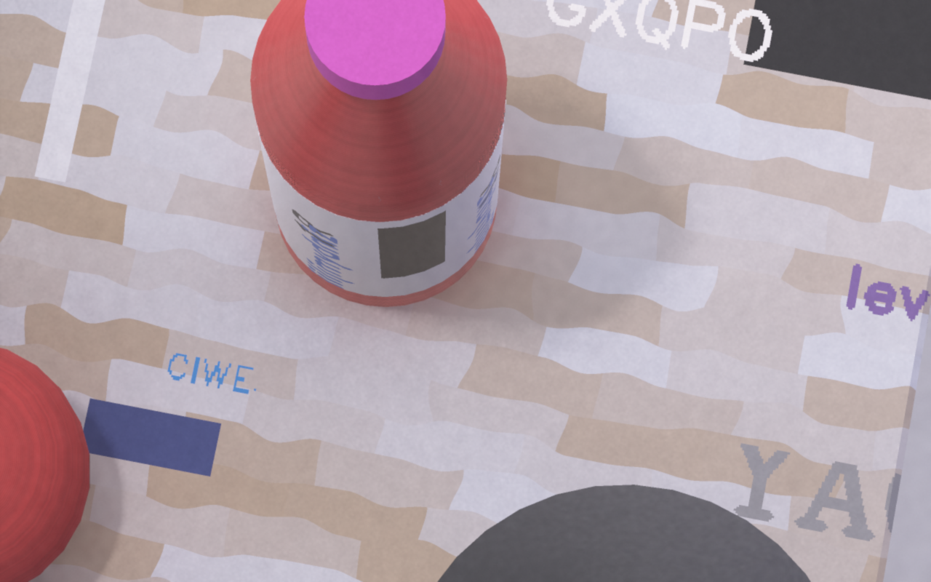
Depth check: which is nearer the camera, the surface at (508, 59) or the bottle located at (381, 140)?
It's the bottle located at (381, 140).

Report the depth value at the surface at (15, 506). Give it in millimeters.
Approximately 872 mm.

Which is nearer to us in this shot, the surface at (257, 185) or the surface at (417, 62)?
The surface at (417, 62) sits closer.

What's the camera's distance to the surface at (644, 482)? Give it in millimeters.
The depth is 930 mm.

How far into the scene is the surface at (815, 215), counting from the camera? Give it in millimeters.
Roughly 943 mm from the viewpoint.

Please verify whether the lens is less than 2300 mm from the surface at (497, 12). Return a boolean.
True

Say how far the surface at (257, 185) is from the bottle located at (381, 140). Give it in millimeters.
It comes to 155 mm.

